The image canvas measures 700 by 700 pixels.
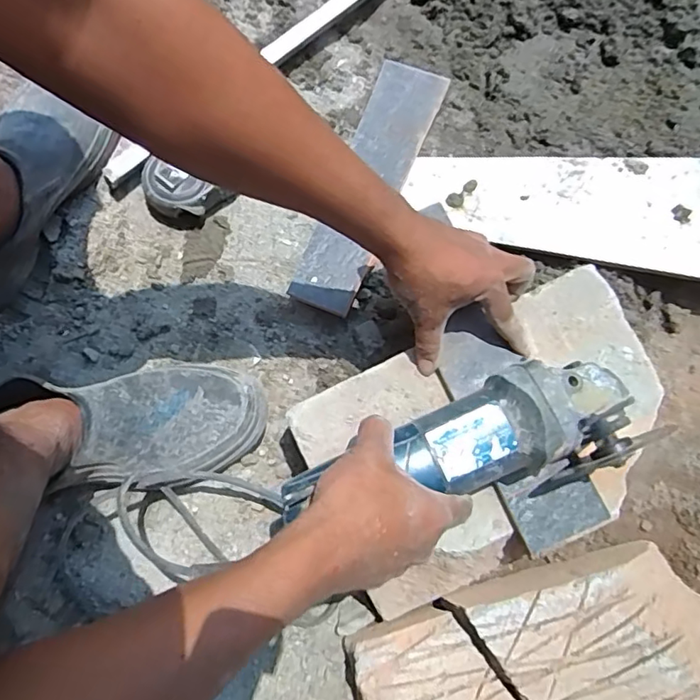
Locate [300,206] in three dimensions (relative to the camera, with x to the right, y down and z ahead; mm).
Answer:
(-32, -94, 370)

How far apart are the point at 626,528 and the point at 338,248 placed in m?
0.378

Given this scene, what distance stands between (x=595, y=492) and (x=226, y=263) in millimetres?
395

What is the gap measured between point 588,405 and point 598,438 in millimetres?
36

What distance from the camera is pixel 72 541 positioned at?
1.690 feet

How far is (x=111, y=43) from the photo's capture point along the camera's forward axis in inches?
10.41

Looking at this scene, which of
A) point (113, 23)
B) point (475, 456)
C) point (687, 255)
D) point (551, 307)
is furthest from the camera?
point (687, 255)

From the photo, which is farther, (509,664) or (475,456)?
(509,664)

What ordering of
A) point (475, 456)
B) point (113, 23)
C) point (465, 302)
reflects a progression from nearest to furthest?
point (113, 23), point (475, 456), point (465, 302)

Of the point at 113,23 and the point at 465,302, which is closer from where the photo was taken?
the point at 113,23

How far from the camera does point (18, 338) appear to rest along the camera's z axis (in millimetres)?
549

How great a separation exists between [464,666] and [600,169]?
477 millimetres

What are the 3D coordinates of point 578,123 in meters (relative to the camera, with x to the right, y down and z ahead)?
(0.247, -0.245, 0.607)

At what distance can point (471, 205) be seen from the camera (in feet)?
1.870

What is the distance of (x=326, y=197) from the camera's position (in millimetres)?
355

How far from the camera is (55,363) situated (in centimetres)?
55.0

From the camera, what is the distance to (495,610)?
43.7cm

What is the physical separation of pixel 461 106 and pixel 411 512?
462 mm

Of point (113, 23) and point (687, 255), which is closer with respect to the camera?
point (113, 23)

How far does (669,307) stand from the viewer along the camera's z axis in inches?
22.32

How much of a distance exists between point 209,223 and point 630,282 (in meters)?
0.424

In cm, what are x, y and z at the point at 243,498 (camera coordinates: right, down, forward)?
(-10.0, 14.0, 53.1)

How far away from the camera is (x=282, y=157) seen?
1.076ft
